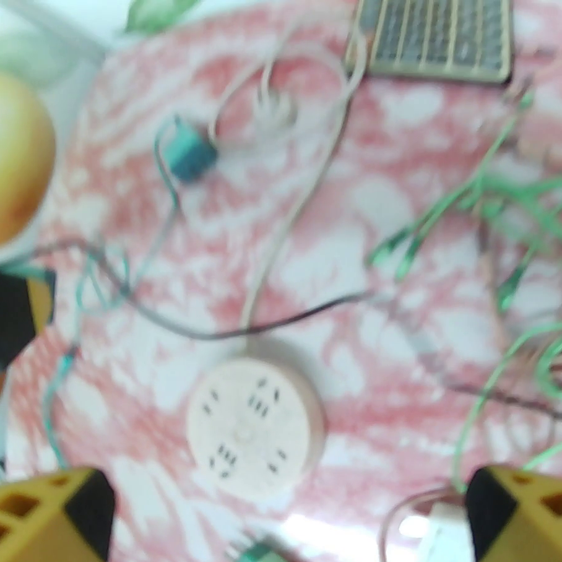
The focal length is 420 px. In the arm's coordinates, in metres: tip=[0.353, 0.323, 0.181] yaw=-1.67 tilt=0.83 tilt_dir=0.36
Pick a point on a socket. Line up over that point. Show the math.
Socket: pixel (256, 417)
Spot straight below the gripper: (418, 436)
Offset right in the image ≈ -0.104 m
Offset up in the image ≈ 0.015 m
Image right, in the arm's axes = (cos(yaw), sin(yaw)) = (cos(-1.67), sin(-1.67)) = (-0.099, -0.995)
Image up, in the arm's axes = (-sin(yaw), cos(yaw)) = (0.995, -0.099)
Move = offset right × image right + offset up × image up = -0.104 × (-0.099, -0.995) + 0.015 × (0.995, -0.099) = (0.025, 0.102) m
New position = tip + move = (0.353, 0.323) + (0.025, 0.102) = (0.378, 0.425) m
Distance to move = √(0.025² + 0.102²) = 0.105 m
Already lined up (within 0.02 m)? 0.105 ≥ 0.02, so no
